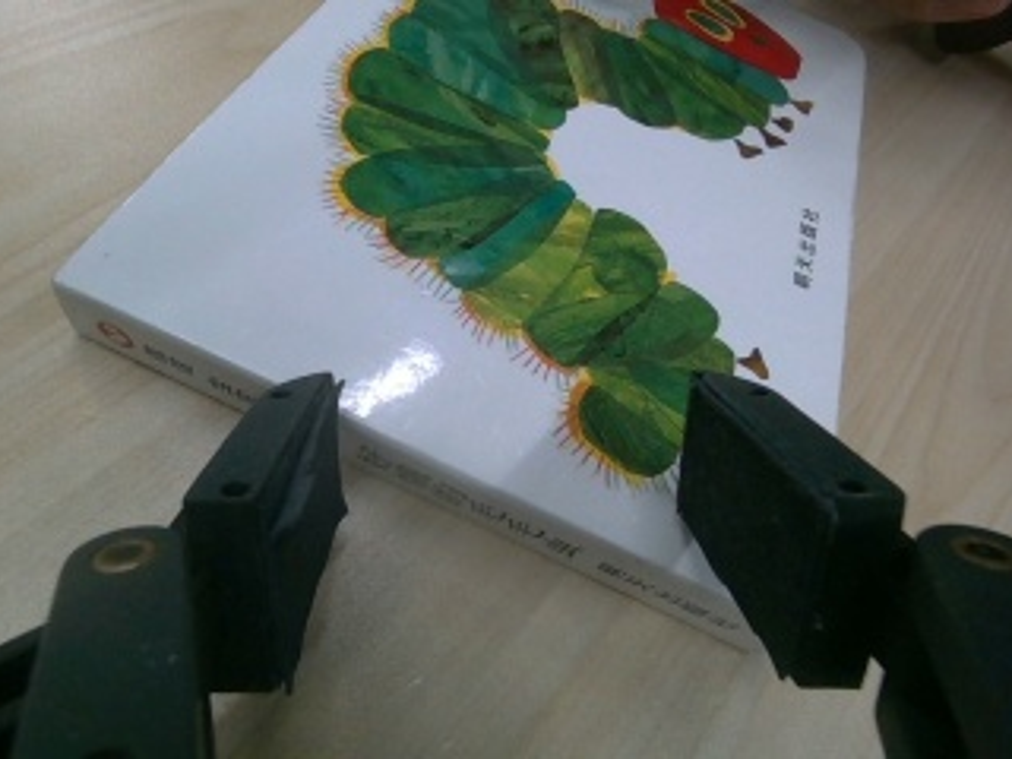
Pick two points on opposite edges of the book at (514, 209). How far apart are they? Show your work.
Physical size ≈ 11.8 cm
Edges: (245, 83), (840, 363)
Size in the image = √((840 - 245)² + (363 - 83)²) = 658 px
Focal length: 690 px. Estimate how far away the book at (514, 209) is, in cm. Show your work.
Depth = focal length × physical size / size in the image = 690 × 11.8 / 658 = 12.4 cm
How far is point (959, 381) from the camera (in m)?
0.157
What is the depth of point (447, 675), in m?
0.104
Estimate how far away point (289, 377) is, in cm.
9.2
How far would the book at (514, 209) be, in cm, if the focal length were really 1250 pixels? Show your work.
Depth = focal length × physical size / size in the image = 1250 × 11.8 / 658 = 22.4 cm
